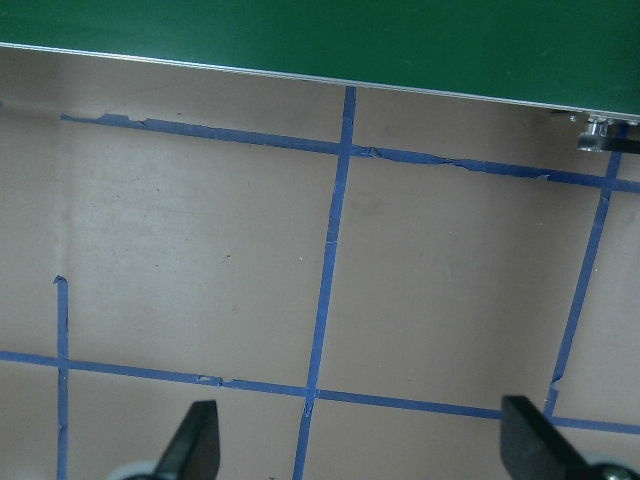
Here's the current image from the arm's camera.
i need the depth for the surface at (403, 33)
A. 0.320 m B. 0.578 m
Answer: A
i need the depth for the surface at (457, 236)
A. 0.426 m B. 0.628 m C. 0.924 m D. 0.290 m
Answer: A
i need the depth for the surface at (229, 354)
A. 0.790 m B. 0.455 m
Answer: B
